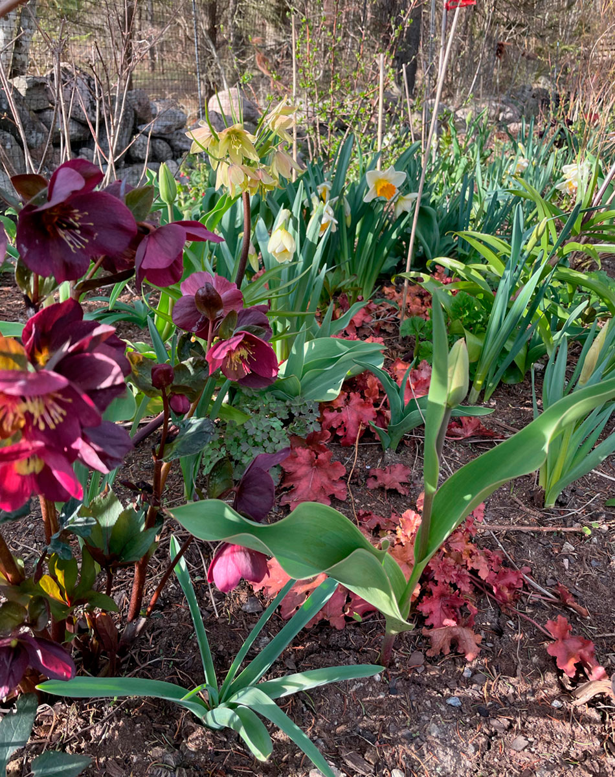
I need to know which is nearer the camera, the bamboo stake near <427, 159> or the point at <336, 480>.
point at <336, 480>
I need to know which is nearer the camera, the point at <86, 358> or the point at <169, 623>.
point at <86, 358>
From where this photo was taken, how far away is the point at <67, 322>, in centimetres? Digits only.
67.5
